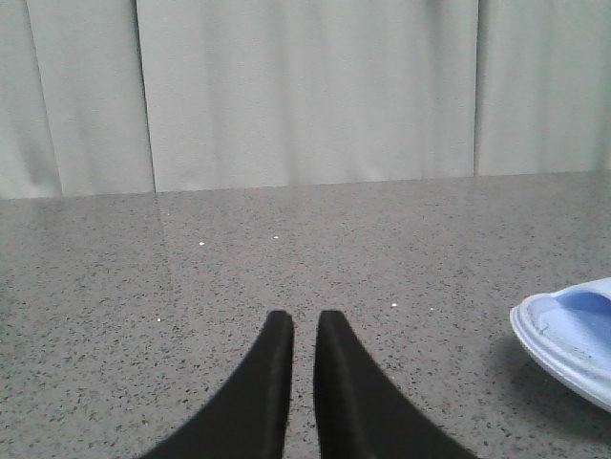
Q: Tell me the distance between the camera and the spot at pixel (x=244, y=70). Tell me briefly.
A: Looks like 58 centimetres.
Q: Check the photo: how much farther is the spot at pixel (x=233, y=308) than the spot at pixel (x=153, y=365)? Tell me briefly.
A: By about 6 centimetres.
Q: the depth at the spot at pixel (x=484, y=46)? Answer in a sentence.
A: It's 60 centimetres away.
Q: I'd like to know which is nearer the camera: the spot at pixel (x=121, y=363) or the spot at pixel (x=537, y=444). Answer in a sentence.
A: Pretty sure it's the spot at pixel (x=537, y=444).
Q: how far away is the spot at pixel (x=148, y=200) from the camera in this shot
Answer in a sentence.
A: It's roughly 59 centimetres from the lens.
Q: Taking depth into account, what's the distance between the spot at pixel (x=233, y=308) and the spot at pixel (x=484, y=46)? Tell me briefly.
A: 48 centimetres
Q: How far off is the spot at pixel (x=244, y=70) from the spot at pixel (x=153, y=365)? Answer in a sentence.
A: The distance is about 40 centimetres.
